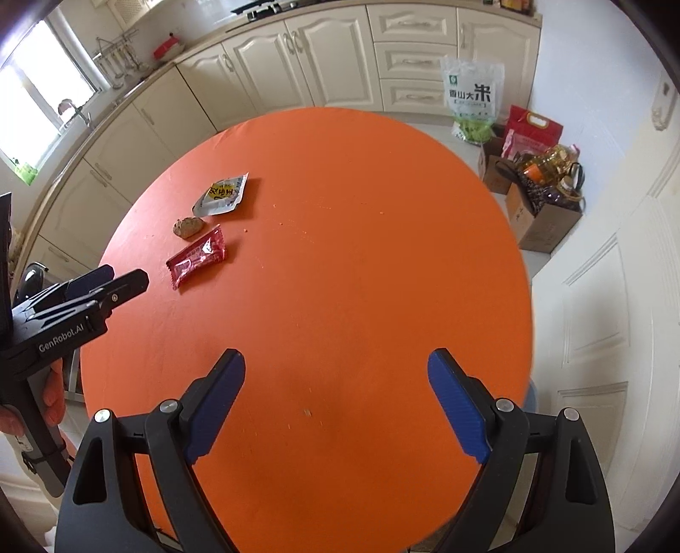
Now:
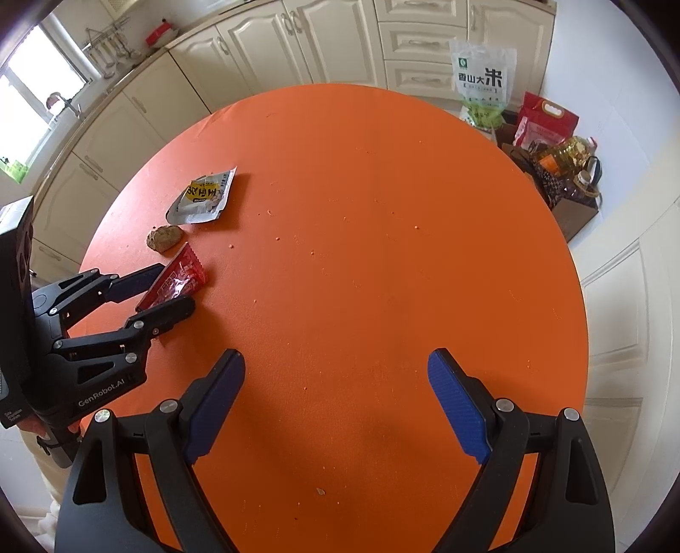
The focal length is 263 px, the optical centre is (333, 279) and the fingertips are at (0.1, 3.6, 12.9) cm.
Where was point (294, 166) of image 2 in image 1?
[294, 173]
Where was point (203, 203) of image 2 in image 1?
[223, 200]
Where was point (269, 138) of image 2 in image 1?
[275, 152]
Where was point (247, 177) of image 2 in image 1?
[258, 181]
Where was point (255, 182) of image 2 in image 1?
[265, 185]
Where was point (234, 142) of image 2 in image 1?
[246, 154]
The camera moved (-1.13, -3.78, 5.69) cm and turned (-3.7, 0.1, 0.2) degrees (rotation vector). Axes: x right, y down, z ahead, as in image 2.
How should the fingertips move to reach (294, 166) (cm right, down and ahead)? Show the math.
Match in image 1: (294, 173)
Lens distortion: too large to triangulate
Depth ≈ 18.2 cm
Right of the camera ≈ -2.9 cm
Down from the camera ≈ -8.5 cm
From the fingertips = (right, down, depth) − fingertips = (-2.9, -8.5, 18.2) − (0.1, 3.6, 12.9) = (-3.0, -12.1, 5.3) cm
Between the fingers? no
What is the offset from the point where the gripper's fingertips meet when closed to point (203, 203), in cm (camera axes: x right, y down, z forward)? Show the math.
Match in image 1: (223, 200)
Lens distortion: large, but it has little effect on this depth
With the camera's turn undone = (223, 200) rotated by (3.7, -0.1, -0.2) degrees = (220, 181)
Parallax in y = 181 − 203 = -22 px
Pixels from centre = 181 − 279 = -98 px
Depth = (focal length × move down − pixels from centre × move ahead) / parallax = (263 × (-3.78) − (-98) × 5.69) / (-22) = (-994.14 − (-557.62)) / (-22) = -436.52 / (-22) = 19.8 cm
Right of the camera ≈ -11.1 cm
Down from the camera ≈ -6.5 cm
From the fingertips = (right, down, depth) − fingertips = (-11.1, -6.5, 19.8) − (0.1, 3.6, 12.9) = (-11.2, -10.1, 6.9) cm
Between the fingers? no
